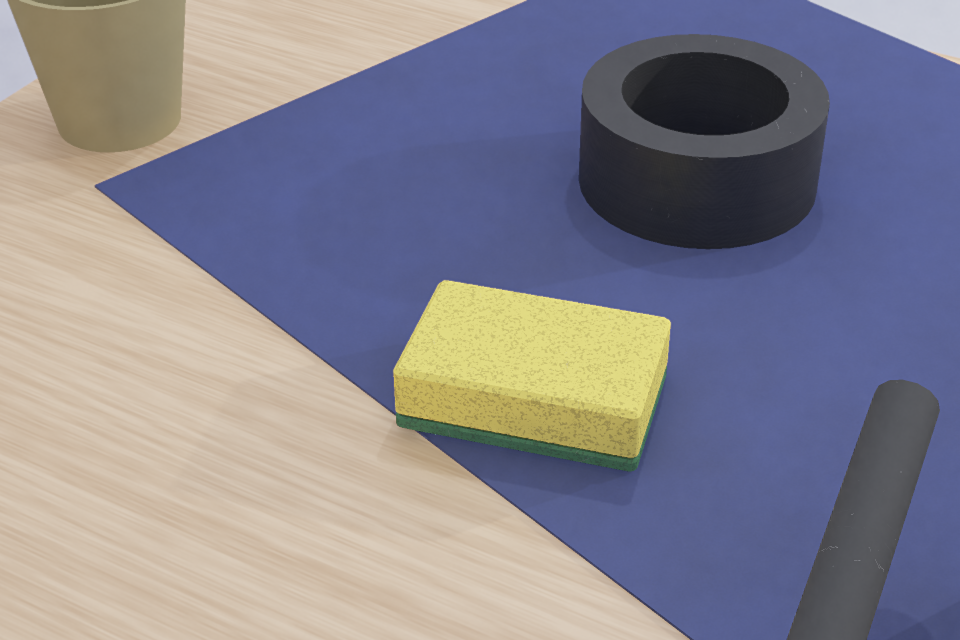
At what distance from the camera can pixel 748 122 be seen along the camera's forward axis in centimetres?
76.9

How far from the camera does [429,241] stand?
0.72 metres

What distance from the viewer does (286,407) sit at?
63.2cm

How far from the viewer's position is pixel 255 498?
0.59 meters

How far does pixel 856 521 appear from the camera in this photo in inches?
19.30

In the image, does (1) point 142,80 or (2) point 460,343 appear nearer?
(2) point 460,343

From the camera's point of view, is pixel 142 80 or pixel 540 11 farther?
pixel 540 11

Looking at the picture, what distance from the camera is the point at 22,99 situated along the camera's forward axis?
32.47 inches

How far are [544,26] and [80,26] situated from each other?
0.878 ft

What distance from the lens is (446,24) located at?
34.93 inches

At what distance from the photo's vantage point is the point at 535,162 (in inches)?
30.36

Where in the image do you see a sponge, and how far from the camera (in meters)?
(533,374), 0.599 meters

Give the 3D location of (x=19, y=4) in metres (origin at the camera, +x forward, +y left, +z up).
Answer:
(0.732, 0.211, 0.145)

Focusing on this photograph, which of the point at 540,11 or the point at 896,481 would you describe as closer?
the point at 896,481

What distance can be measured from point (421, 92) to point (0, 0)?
7.836ft

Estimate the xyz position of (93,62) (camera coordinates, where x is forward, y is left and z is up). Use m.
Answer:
(0.743, 0.180, 0.120)

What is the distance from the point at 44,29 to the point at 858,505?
441 millimetres

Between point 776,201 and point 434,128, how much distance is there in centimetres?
18.3
